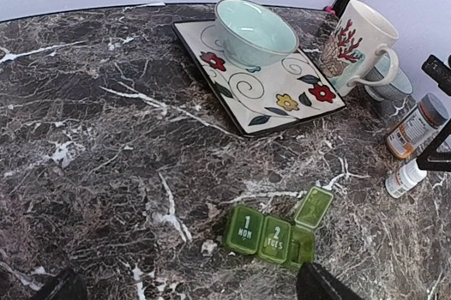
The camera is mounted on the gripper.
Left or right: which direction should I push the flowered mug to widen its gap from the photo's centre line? Right.
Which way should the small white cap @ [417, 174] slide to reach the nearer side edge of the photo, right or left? Right.
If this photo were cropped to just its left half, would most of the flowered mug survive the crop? No.
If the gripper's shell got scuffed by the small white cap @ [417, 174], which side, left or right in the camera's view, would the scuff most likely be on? Right.
